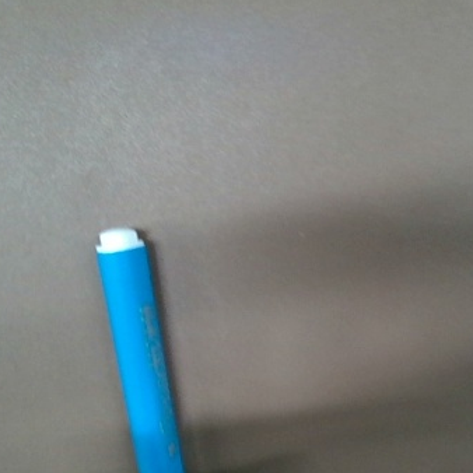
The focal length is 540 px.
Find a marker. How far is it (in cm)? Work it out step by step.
Location: (147, 409)
Endpoints: (128, 417), (175, 408)
Size in pixels = √((175 - 128)² + (417 - 408)²) = 48 px
Real size ≈ 1.6 cm
Distance from the camera = focal length · real size / size in pixels = 540 · 1.6 / 48 = 18.0 cm
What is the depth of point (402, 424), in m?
0.19
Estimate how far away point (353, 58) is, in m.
0.17
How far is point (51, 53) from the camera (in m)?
0.17
